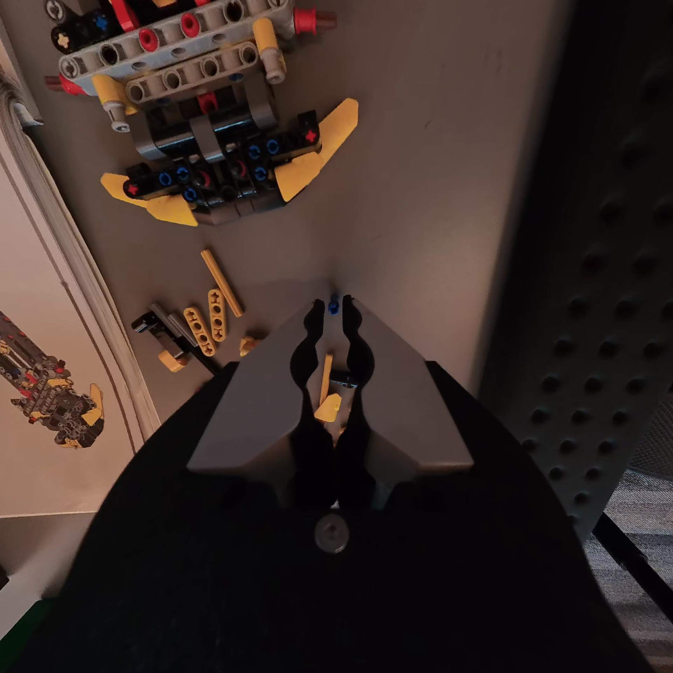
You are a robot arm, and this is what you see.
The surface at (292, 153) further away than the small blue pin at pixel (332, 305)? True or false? false
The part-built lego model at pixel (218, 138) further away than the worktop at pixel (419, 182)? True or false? false
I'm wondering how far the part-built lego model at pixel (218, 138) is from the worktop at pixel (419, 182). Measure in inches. 3.6 in
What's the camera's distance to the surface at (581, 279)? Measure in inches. 5.3 in
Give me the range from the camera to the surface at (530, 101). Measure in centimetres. 12.6 cm
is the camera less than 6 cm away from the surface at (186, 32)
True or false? false
